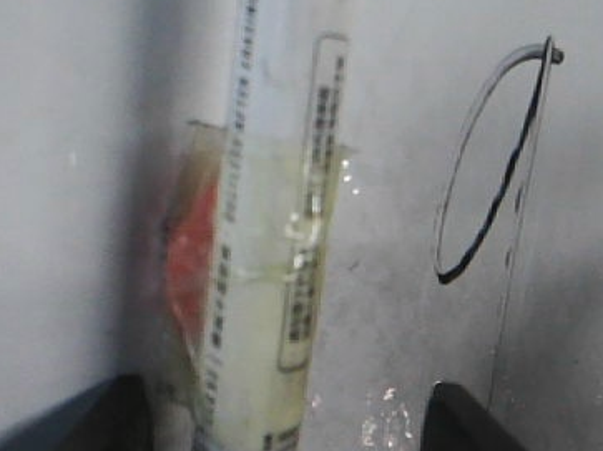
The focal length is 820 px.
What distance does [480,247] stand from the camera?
18.8 centimetres

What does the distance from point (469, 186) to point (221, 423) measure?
0.09 meters

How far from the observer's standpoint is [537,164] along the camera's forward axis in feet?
0.65

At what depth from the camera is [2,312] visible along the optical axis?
4.32 inches

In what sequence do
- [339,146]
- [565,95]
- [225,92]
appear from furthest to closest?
[565,95]
[339,146]
[225,92]

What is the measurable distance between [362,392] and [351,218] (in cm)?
3.9

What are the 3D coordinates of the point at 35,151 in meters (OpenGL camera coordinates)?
(-0.035, 0.010, -0.108)

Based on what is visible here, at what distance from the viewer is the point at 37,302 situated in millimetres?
113

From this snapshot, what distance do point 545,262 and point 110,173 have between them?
0.430 ft

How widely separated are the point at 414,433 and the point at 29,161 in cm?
11.4

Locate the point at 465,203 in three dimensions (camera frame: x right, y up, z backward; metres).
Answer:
(0.036, 0.005, -0.180)

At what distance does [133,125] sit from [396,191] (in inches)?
2.48

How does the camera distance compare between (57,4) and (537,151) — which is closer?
(57,4)

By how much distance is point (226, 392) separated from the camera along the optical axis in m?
0.11

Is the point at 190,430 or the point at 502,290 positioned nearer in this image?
the point at 190,430

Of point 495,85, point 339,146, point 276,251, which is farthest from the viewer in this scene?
point 495,85

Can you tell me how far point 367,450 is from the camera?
6.93 inches

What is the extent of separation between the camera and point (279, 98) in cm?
10.0

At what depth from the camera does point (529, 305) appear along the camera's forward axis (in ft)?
0.69

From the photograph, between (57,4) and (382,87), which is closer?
(57,4)

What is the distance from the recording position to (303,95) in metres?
0.10

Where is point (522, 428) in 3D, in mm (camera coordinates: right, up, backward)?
(59, -54, -221)

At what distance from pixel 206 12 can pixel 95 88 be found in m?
0.02
